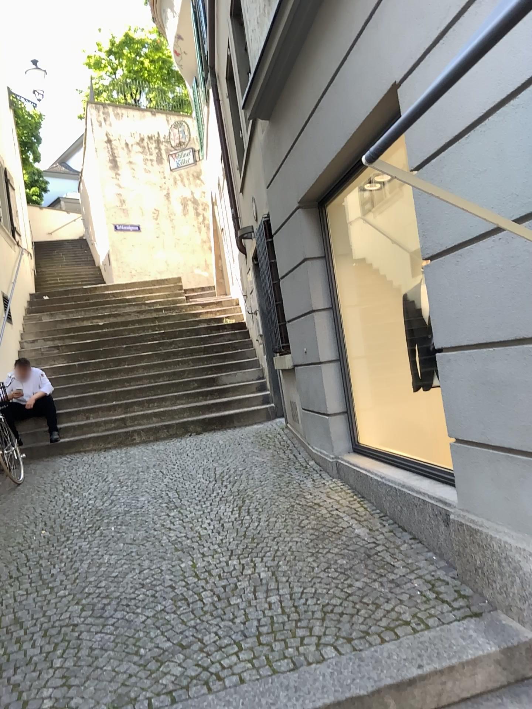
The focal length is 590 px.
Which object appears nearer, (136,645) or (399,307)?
(136,645)

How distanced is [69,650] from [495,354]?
7.00ft

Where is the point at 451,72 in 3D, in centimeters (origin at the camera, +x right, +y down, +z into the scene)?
(32, -48, 102)

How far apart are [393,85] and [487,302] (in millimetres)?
1183

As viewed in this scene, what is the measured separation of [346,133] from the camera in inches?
131

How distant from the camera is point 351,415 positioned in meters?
4.50

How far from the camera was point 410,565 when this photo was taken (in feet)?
9.43

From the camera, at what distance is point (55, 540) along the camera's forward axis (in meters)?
3.96

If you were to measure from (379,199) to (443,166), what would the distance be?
222cm

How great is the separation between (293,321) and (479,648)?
2.99 meters

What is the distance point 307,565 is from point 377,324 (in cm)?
214

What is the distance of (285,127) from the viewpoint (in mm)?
4516

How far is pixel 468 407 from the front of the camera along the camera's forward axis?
8.03 feet

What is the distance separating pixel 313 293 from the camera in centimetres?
453

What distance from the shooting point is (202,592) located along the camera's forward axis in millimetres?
2885

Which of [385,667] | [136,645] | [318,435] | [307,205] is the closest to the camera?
[385,667]

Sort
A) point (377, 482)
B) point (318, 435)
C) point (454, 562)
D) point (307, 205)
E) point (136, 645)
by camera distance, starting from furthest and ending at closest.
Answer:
1. point (318, 435)
2. point (307, 205)
3. point (377, 482)
4. point (454, 562)
5. point (136, 645)

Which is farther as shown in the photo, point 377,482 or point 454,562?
point 377,482

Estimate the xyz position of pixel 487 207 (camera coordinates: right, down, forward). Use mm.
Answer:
(784, -515, 2105)

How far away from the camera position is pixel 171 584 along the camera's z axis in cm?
303

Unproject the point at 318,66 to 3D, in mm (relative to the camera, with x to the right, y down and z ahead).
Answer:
(317, -1757, 3637)

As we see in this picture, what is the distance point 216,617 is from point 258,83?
12.1ft
